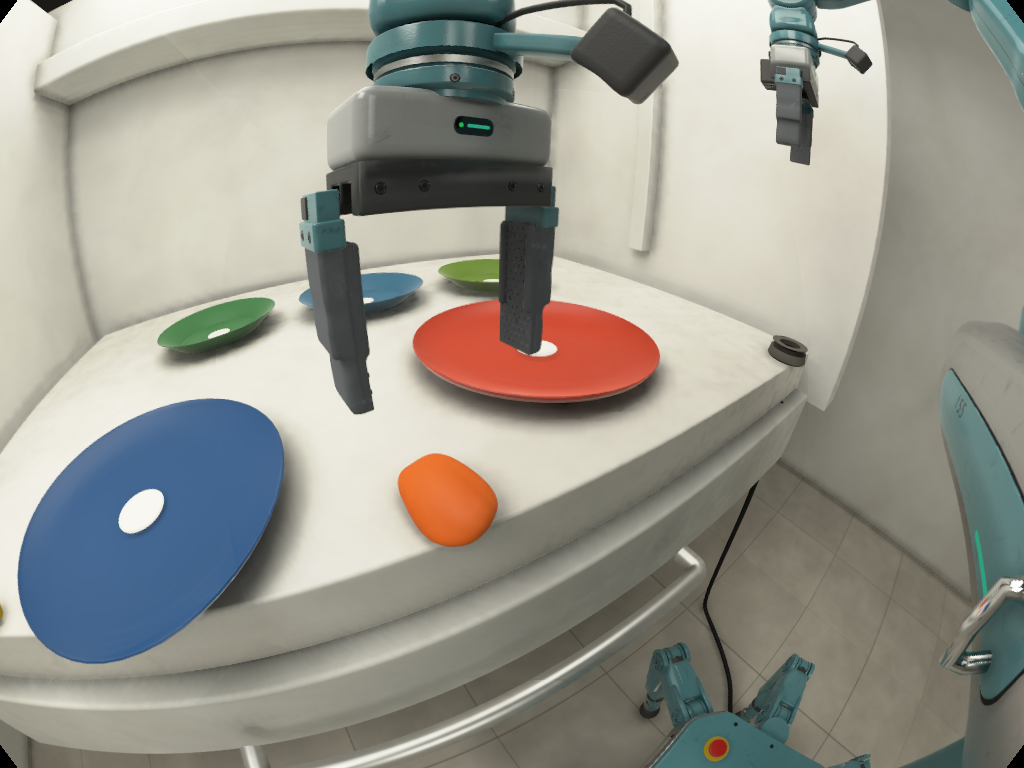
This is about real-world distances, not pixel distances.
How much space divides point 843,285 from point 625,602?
0.924 meters

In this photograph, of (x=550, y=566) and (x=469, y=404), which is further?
(x=469, y=404)

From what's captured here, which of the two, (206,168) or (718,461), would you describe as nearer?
(718,461)

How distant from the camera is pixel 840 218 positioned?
48.1 cm

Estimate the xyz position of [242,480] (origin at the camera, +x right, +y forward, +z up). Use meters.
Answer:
(-0.227, 0.255, -0.081)

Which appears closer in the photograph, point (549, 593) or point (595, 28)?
point (595, 28)

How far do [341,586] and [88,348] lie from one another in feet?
3.766

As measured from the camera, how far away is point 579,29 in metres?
0.770

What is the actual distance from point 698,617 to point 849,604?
58.6cm

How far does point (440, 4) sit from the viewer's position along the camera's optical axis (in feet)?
0.289

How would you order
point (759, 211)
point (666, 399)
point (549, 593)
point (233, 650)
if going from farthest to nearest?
point (759, 211)
point (666, 399)
point (549, 593)
point (233, 650)

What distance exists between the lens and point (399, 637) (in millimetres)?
239

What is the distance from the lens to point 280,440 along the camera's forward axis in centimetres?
28.2

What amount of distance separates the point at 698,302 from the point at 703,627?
860mm

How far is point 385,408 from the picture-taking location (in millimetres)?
379

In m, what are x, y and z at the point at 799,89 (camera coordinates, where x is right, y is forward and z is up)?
(0.306, 0.228, 0.314)

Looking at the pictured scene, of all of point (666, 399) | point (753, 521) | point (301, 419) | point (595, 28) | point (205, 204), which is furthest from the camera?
point (753, 521)

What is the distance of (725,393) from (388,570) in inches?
16.73

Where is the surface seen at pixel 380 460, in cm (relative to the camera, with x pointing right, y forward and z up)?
(-11.3, 30.8, -6.6)

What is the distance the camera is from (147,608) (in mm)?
133

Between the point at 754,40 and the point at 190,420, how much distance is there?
1.198 m

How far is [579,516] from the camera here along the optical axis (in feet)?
1.035

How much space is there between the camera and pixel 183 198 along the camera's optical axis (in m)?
0.640
